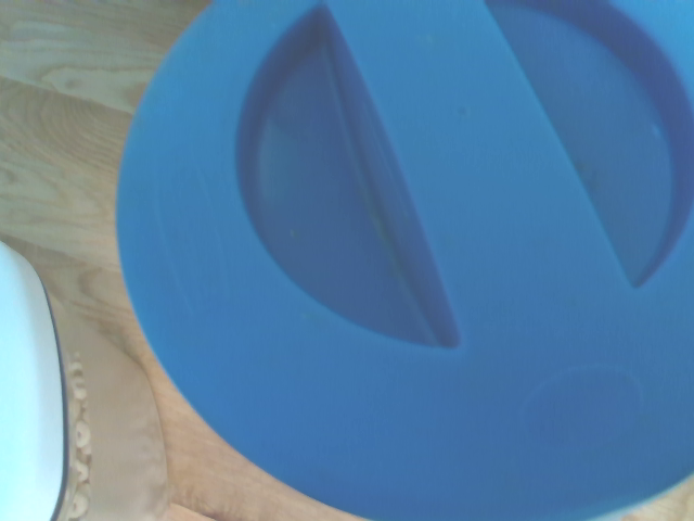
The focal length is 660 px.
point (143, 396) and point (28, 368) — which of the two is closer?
point (28, 368)

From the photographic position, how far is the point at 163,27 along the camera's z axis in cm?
44.4

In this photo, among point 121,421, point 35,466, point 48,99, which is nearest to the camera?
point 35,466

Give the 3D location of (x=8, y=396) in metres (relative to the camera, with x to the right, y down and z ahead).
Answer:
(-0.105, 0.044, 0.205)

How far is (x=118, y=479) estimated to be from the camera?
0.277 meters

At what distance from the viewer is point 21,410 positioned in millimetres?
204

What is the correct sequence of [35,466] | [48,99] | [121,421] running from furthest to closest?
[48,99] → [121,421] → [35,466]

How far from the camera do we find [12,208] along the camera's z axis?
40.3 cm

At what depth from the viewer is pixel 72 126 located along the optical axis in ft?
1.384

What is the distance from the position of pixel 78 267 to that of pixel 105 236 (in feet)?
0.077

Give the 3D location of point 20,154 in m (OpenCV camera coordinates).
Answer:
(-0.206, -0.063, 0.418)

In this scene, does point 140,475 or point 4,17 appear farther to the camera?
point 4,17

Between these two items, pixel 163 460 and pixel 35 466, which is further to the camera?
pixel 163 460

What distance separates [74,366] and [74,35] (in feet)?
0.952

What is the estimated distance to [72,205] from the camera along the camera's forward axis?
1.313 ft

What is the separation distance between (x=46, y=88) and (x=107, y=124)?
55mm

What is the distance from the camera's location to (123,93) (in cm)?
42.7

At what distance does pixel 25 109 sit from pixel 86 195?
0.271ft

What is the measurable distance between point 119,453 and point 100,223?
0.160 meters

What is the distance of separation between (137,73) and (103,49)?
0.033m

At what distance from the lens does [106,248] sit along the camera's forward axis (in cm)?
38.8

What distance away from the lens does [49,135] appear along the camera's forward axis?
0.421 m

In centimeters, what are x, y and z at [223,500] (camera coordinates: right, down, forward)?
(-6.2, 12.3, 33.0)
